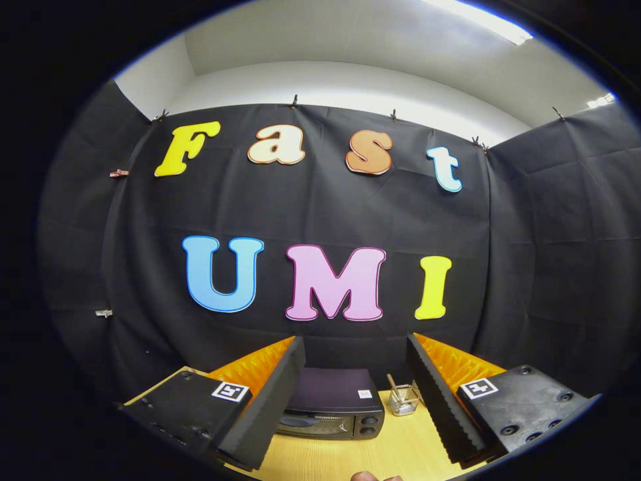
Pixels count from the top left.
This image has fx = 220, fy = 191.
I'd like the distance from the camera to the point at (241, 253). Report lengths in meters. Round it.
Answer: 0.72 meters
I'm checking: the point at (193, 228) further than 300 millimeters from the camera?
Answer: yes
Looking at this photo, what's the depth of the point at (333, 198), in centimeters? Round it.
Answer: 75 centimeters
